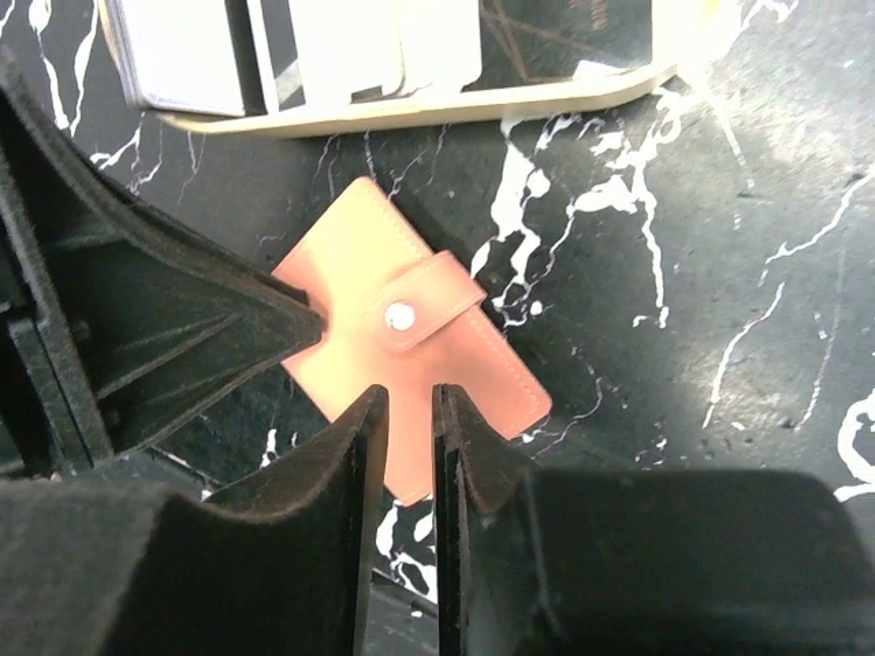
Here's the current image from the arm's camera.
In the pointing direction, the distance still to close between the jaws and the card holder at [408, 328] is 1.5 in.
